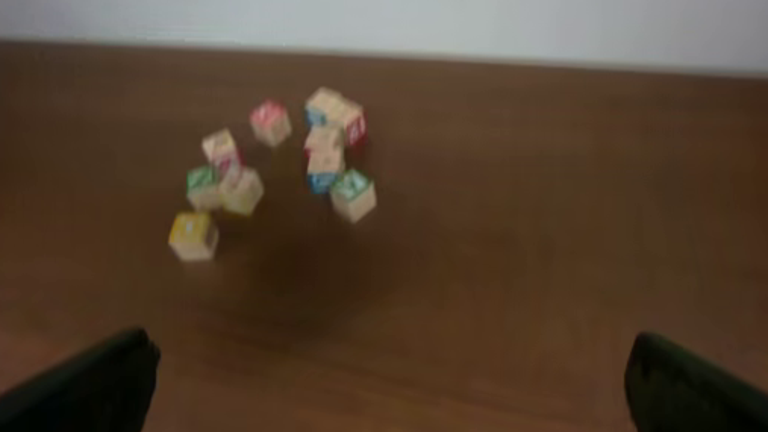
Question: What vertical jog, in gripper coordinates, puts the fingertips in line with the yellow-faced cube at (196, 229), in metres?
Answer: down by 0.157 metres

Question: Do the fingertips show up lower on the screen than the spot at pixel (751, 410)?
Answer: no

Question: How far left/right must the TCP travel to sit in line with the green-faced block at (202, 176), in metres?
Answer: left by 0.186 metres

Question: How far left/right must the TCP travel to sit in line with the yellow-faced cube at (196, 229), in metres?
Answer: left by 0.174 metres

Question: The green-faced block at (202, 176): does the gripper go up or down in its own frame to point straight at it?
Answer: down

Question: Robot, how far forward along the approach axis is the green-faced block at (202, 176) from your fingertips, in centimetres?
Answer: roughly 36.7 centimetres

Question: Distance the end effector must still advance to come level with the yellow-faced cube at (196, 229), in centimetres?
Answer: roughly 30.7 centimetres

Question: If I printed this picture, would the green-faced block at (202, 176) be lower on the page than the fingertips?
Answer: no

